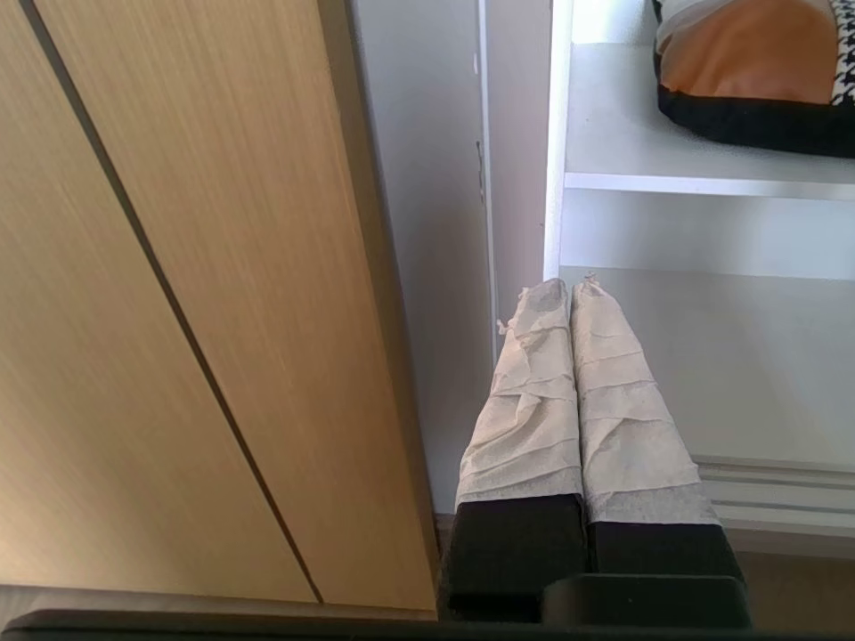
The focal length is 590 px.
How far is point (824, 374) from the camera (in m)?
0.938
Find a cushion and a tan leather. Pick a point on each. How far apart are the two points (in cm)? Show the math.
Cushion: at (849, 78), depth ≈ 55.6 cm
Tan leather: at (758, 52), depth ≈ 56.1 cm
Offset in the image plane ≈ 8.9 cm
Depth offset = 56.1 − 55.6 = 0.5 cm
Straight-line distance = √(offset in the image plane² + depth offset²) = √(8.9² + 0.5²) = 8.9 cm
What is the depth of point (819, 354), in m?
0.969
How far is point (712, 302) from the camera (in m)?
1.077
